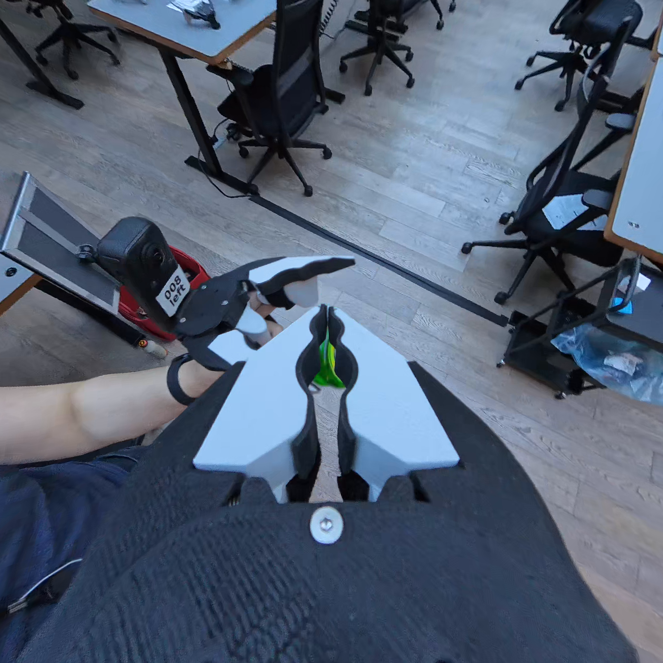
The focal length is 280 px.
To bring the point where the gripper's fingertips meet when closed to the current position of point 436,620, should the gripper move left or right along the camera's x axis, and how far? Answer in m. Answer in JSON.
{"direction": "right", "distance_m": 0.017}

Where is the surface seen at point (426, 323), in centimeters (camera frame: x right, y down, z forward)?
(56.5, -5.0, 164.5)

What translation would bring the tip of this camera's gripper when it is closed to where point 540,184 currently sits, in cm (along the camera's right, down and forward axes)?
(108.1, -74.7, 128.5)

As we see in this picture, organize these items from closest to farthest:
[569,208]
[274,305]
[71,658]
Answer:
1. [71,658]
2. [274,305]
3. [569,208]

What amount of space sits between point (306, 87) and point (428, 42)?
6.692ft

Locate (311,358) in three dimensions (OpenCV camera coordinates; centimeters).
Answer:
(-0.7, 1.0, 10.3)

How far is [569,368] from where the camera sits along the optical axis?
1.19 metres

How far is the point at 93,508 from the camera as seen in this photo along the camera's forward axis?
16.99 inches

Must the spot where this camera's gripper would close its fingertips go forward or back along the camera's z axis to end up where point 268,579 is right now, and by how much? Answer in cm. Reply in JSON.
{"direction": "back", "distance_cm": 10.9}

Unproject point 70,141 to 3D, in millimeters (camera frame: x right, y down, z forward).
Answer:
(-2009, -1461, 2142)

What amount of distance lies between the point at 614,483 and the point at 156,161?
3.43m

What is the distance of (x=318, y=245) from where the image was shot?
72.18 inches

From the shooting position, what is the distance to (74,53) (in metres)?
2.53

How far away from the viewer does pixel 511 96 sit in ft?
7.87

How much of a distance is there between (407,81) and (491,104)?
73.4 cm

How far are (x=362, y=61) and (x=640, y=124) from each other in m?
2.36

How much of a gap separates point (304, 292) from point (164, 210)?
2.14 meters

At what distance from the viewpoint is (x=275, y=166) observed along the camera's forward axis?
2082 mm

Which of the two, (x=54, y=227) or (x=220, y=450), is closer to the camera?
(x=220, y=450)

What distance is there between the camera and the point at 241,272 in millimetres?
274

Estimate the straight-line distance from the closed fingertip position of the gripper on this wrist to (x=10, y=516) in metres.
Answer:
0.47

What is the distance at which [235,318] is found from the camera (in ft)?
0.82

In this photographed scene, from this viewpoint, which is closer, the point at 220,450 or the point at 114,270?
the point at 220,450

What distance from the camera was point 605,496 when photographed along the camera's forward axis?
1333 millimetres

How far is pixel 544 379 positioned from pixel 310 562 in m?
1.78

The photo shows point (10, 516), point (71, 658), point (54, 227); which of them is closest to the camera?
point (71, 658)

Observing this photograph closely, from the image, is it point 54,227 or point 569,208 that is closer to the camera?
point 54,227
